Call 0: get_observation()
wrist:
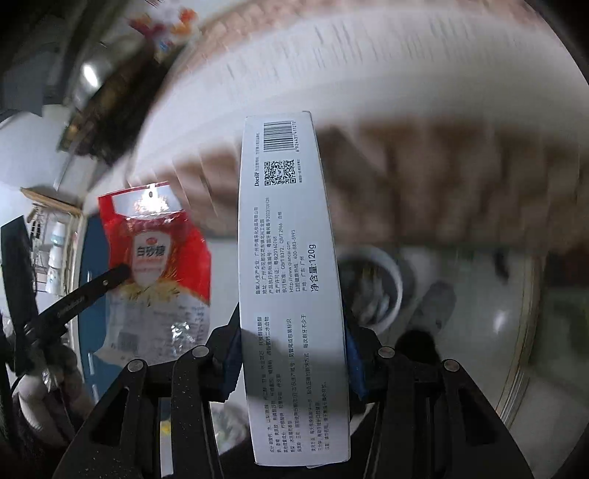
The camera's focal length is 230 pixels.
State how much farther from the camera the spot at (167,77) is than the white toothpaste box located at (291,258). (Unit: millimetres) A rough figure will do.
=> approx. 299 millimetres
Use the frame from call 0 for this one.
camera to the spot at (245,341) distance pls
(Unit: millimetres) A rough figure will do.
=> approx. 88 millimetres
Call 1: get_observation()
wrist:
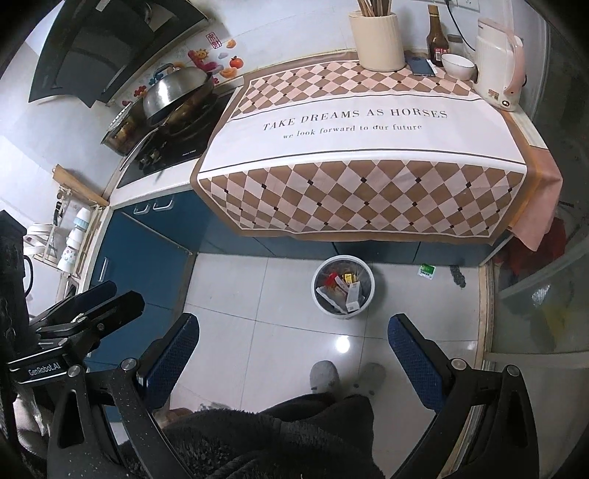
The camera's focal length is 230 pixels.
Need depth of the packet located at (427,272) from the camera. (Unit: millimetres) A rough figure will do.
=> approx. 951 millimetres
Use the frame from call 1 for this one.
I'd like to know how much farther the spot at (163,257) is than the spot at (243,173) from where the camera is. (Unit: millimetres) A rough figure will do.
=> approx. 666 millimetres
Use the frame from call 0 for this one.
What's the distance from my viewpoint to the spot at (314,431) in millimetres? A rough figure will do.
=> approx. 73 millimetres
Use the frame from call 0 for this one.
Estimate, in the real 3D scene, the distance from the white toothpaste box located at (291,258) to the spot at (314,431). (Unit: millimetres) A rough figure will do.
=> approx. 77 millimetres
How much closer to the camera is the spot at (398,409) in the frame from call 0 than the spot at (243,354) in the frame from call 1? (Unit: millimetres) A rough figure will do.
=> 1065 millimetres
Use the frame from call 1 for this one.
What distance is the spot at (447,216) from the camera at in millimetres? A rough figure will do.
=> approx. 501 millimetres
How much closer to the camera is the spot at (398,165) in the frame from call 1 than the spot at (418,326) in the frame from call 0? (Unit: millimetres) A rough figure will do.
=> 272 millimetres
